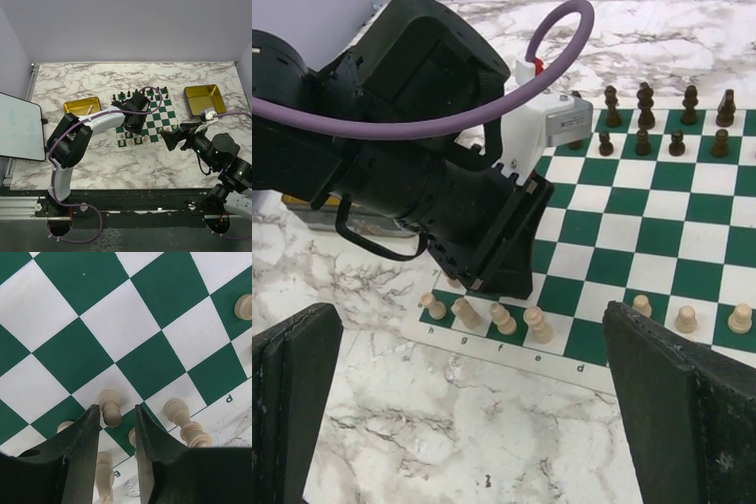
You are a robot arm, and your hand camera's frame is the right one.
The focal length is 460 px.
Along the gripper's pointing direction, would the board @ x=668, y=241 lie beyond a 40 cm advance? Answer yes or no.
No.
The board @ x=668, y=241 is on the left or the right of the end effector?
Right.
